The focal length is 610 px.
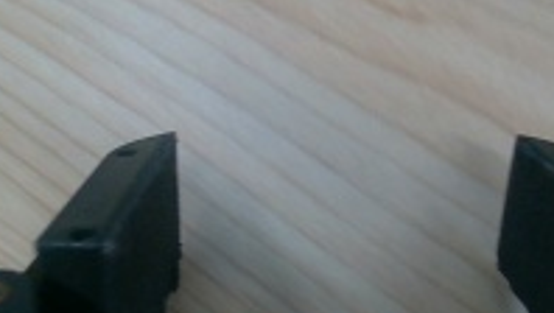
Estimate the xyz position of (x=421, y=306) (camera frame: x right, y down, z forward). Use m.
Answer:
(0.025, 0.026, 0.106)

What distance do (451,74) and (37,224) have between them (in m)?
0.089

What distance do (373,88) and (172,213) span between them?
2.24 inches

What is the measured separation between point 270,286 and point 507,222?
0.137 ft

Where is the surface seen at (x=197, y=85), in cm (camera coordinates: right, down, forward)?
(-1.7, -1.5, 12.8)

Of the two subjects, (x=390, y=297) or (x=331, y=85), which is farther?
(x=331, y=85)

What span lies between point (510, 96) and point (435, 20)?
0.96 inches

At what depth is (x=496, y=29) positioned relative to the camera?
5.33 inches

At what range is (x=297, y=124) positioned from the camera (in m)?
0.123

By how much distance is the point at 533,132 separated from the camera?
12.3cm

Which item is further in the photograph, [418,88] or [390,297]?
[418,88]

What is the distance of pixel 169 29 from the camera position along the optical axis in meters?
0.134

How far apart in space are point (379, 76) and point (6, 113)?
0.253ft

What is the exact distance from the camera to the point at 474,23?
0.136m

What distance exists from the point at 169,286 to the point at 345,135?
1.81 inches

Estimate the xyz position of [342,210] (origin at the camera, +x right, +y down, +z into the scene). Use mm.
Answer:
(12, 10, 115)

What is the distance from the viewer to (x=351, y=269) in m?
0.110

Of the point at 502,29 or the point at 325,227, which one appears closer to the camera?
the point at 325,227

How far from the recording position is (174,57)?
131 millimetres

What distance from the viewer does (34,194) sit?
0.116m

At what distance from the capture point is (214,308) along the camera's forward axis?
0.106 m
